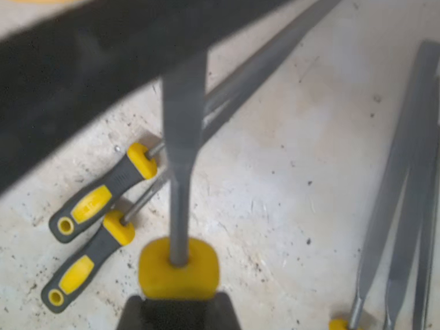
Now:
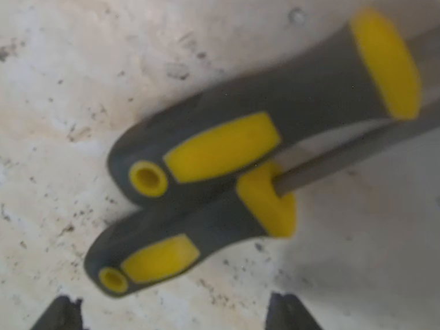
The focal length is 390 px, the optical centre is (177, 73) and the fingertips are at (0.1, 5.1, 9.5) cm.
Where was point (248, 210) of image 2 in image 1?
[109, 232]
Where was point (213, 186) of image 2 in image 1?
[92, 223]
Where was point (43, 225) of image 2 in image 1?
[19, 289]
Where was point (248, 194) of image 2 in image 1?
[108, 225]
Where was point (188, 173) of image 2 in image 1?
[81, 218]
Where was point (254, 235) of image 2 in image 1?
[116, 248]
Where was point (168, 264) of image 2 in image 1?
[80, 277]
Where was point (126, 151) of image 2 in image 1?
[56, 215]
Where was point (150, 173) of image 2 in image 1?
[66, 222]
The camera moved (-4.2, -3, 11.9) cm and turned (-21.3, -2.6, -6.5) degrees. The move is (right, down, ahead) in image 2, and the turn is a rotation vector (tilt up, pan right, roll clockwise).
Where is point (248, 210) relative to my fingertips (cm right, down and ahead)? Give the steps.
Match in image 1: (109, 232)
Lens distortion: small
With the camera's turn undone = (109, 232) rotated by (21.3, 2.6, 6.5) degrees = (123, 72)
Shift in y = 72 − 210 = -138 px
Pixels from centre = 72 − 73 = -1 px
Depth = (focal length × move down − pixels from centre × move ahead) / shift = (390 × (-3) − (-1) × 11.9) / (-138) = (-1170 − (-11.9)) / (-138) = -1158.1 / (-138) = 8.4 cm
Right of the camera ≈ 1.5 cm
Down from the camera ≈ 2.7 cm
Offset = (right, down, depth) − fingertips = (1.5, 2.7, 8.4) − (0.1, 5.1, 9.5) = (1.4, -2.4, -1.1) cm
Would the fingertips close on that exact spot? no
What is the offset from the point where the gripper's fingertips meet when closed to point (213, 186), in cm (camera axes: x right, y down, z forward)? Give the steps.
Match in image 1: (92, 223)
Lens distortion: small, but non-square pixels can throw off triangulation
Depth ≈ 8.2 cm
Right of the camera ≈ 0.8 cm
Down from the camera ≈ 2.2 cm
Offset = (right, down, depth) − fingertips = (0.8, 2.2, 8.2) − (0.1, 5.1, 9.5) = (0.7, -2.9, -1.3) cm
Would the fingertips close on that exact spot? no
